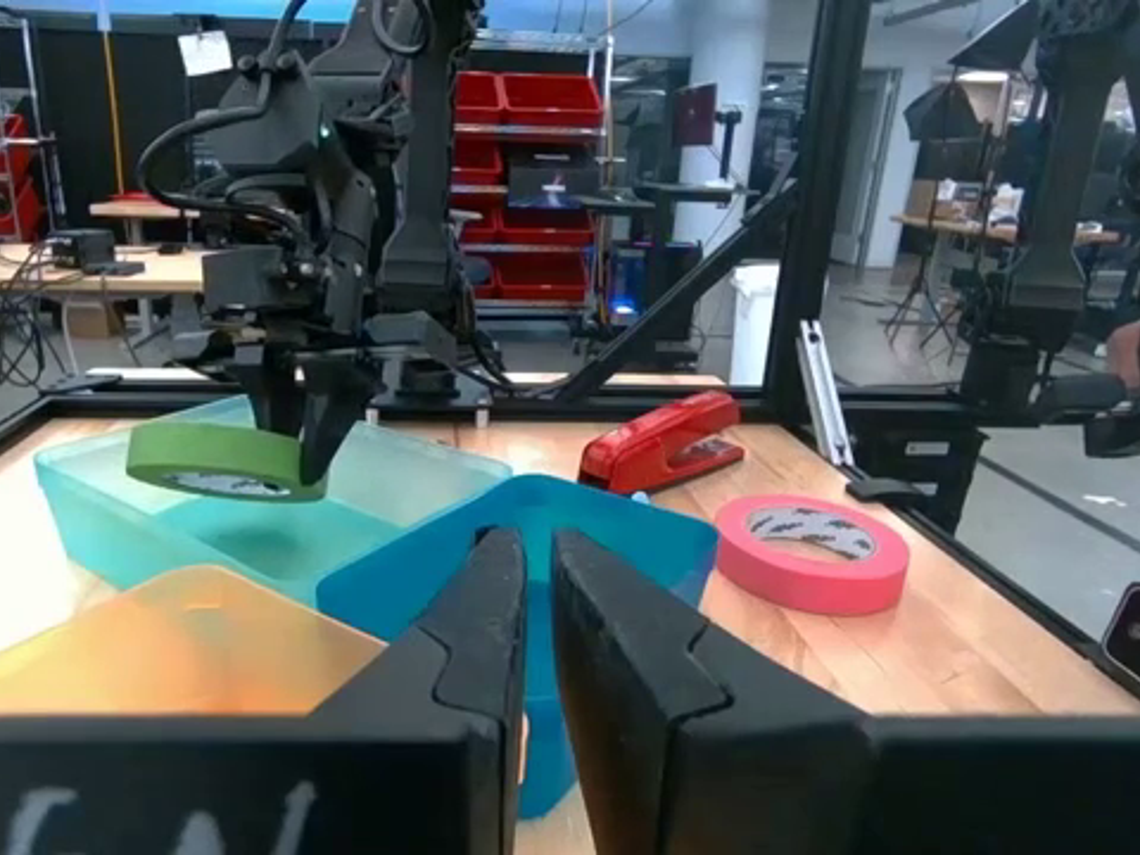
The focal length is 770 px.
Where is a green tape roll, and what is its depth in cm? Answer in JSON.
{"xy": [205, 459], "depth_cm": 41.9}
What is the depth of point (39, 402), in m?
0.731
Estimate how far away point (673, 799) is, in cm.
6.1
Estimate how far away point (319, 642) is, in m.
0.295
